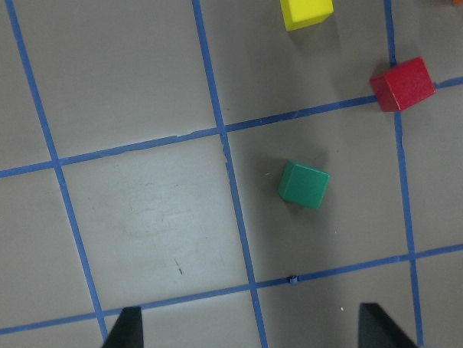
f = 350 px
### in the cam frame, jaws up or down toward the red block seen at (405, 84)
up

### So how far away from us is the red block seen at (405, 84) in this picture? Round it.
around 17 inches

### Am I to the right of the red block seen at (405, 84), meaning I should slide left?
no

